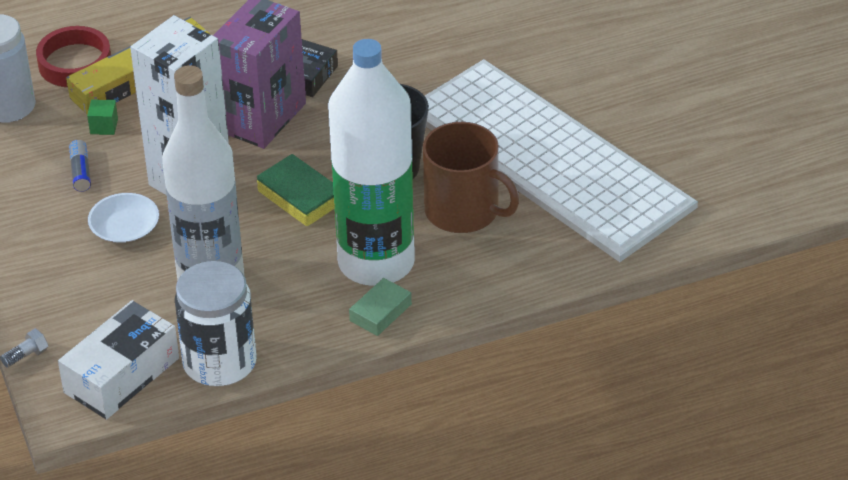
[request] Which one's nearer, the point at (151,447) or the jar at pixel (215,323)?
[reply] The jar at pixel (215,323).
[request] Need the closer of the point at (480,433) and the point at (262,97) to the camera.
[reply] The point at (262,97).
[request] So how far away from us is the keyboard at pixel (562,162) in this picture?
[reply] ~2.80 m.
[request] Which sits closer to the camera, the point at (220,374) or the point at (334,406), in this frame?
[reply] The point at (220,374).
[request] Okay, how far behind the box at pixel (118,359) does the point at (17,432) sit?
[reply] ~1.11 m.
